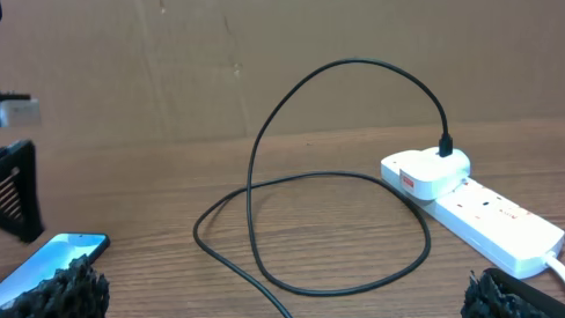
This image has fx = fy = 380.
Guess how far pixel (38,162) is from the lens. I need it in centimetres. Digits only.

68.4

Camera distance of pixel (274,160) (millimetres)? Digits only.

562

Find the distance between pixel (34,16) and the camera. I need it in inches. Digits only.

24.3

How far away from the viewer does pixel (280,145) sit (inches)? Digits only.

23.8

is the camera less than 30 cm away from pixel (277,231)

No

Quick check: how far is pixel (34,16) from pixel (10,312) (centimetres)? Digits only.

70.4

